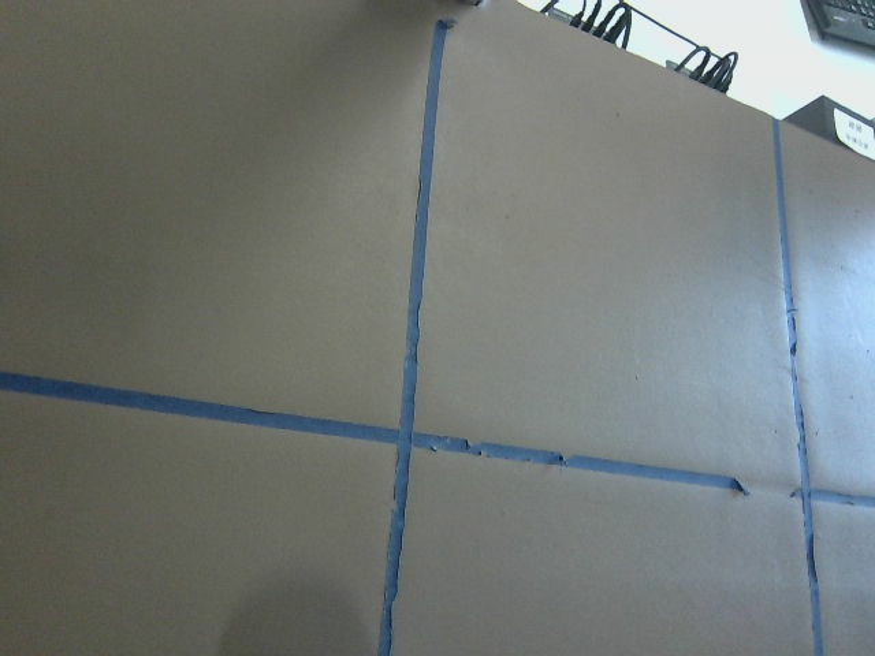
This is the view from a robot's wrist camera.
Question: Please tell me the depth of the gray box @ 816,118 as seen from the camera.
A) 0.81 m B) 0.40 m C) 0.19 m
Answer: A) 0.81 m

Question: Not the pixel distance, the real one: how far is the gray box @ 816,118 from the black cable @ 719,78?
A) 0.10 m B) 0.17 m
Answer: B) 0.17 m

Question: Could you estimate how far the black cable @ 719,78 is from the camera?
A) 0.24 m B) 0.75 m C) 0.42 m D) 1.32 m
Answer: B) 0.75 m

